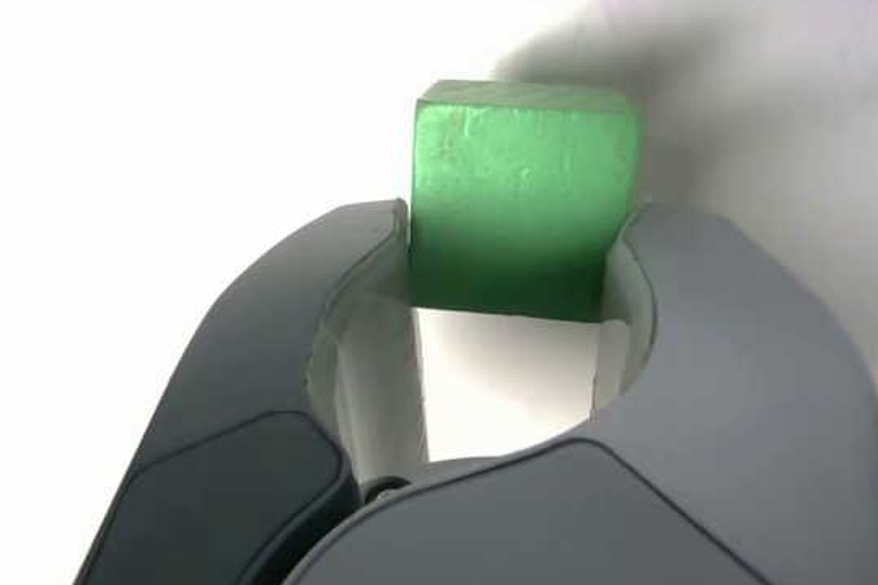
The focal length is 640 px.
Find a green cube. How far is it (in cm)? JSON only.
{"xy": [523, 167], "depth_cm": 10.6}
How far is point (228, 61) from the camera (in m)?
0.20
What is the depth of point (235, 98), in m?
0.20
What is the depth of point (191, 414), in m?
0.08
